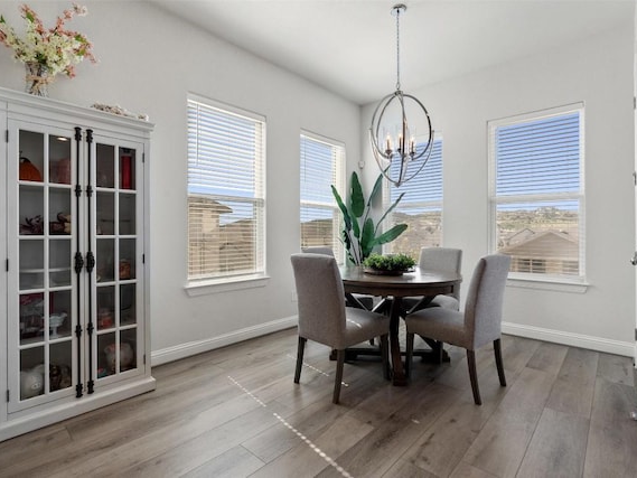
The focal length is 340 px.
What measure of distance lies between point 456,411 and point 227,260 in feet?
7.79

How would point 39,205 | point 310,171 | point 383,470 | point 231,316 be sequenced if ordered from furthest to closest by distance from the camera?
point 310,171, point 231,316, point 39,205, point 383,470

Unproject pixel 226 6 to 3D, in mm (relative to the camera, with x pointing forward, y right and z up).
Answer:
(2823, -757, 1929)

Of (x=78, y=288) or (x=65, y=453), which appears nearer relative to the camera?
(x=65, y=453)

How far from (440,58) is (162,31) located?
2722 mm

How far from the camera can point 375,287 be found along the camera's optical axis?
2.34m

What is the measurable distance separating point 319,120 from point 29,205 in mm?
3159

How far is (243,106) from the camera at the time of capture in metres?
3.47

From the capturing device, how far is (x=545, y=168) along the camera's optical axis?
3.48 meters

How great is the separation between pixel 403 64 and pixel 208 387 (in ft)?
12.1

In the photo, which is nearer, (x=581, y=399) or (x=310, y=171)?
(x=581, y=399)

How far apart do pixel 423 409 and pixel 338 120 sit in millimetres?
3691

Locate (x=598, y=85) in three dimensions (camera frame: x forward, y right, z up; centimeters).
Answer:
(312, 264, 145)

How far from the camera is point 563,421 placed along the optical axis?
6.40 feet

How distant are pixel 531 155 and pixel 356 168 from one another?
2219 millimetres

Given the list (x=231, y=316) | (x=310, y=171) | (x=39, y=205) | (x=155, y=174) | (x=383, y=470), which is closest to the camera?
(x=383, y=470)

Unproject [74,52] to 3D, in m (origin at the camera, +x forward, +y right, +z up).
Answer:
(2.26, -1.59, 1.22)

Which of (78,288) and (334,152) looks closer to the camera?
(78,288)

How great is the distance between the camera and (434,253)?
3400 mm

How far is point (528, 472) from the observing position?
1538mm

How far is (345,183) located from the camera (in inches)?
189

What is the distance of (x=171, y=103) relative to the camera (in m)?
2.94

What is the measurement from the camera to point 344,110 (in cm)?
471
